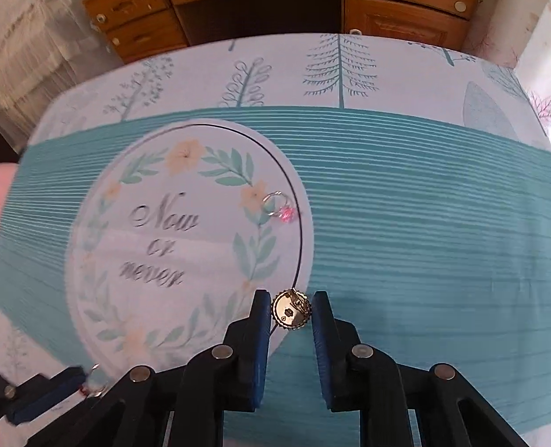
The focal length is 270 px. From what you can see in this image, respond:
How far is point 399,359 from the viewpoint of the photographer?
11.5 cm

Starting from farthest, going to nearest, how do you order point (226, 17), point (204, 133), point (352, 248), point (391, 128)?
point (226, 17), point (204, 133), point (391, 128), point (352, 248)

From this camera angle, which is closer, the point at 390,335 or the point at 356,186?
the point at 390,335

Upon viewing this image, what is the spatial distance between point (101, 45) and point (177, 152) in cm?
100.7

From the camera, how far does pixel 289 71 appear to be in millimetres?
203

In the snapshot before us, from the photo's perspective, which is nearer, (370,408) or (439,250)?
(370,408)

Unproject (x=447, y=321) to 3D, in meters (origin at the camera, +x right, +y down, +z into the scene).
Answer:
(0.092, 0.053, 0.117)

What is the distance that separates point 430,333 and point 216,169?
0.536 feet

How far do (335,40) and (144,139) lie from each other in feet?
0.656

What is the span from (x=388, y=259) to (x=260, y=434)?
119 millimetres

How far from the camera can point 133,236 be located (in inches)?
6.54

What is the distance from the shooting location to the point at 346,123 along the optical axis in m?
0.173

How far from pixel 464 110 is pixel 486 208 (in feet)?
0.294

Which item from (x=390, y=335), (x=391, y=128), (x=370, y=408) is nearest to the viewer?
(x=370, y=408)

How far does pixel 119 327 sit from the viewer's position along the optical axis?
144 mm

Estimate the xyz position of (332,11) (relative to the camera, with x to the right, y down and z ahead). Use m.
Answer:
(0.140, -0.561, 0.535)

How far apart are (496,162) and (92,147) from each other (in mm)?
348

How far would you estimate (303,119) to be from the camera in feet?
0.588

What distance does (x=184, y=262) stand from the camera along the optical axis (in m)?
0.153

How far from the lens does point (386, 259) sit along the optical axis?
0.447 feet

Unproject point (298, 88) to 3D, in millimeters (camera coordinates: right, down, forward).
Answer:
(17, -106, 192)

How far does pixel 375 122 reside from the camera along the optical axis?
17.0 centimetres

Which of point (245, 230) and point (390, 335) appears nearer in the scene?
point (390, 335)
